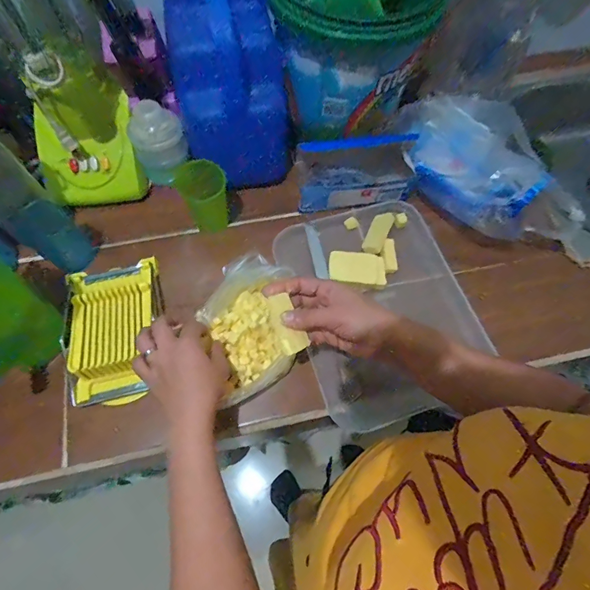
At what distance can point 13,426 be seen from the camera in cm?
49.0

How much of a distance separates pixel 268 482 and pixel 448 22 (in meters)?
1.28

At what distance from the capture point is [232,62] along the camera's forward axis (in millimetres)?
498

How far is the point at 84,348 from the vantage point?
48.4 centimetres

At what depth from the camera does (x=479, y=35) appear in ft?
1.80

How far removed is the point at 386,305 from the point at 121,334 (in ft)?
1.25

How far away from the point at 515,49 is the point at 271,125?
0.35 m

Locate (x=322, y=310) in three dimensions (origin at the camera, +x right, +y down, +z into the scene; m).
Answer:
(0.028, 0.016, 0.396)

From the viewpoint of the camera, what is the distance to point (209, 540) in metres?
0.32

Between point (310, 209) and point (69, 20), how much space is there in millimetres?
385

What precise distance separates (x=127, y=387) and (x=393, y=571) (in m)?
0.38

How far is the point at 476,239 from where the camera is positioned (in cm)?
57.7

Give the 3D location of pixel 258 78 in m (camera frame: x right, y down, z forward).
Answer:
(-0.049, -0.291, 0.508)

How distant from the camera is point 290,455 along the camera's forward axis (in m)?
1.26

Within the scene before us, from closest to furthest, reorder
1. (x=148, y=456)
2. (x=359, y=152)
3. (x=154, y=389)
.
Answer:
(x=154, y=389) → (x=148, y=456) → (x=359, y=152)

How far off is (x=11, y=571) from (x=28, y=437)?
0.17 meters

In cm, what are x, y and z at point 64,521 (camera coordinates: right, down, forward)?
(-34.3, 33.7, 56.4)

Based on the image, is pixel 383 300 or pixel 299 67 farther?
pixel 383 300

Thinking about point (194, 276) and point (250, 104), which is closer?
point (250, 104)

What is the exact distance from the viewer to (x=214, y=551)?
0.32m

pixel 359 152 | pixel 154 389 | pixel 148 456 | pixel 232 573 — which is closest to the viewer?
pixel 232 573

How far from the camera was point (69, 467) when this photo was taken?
0.46 m

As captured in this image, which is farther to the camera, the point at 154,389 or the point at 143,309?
the point at 143,309
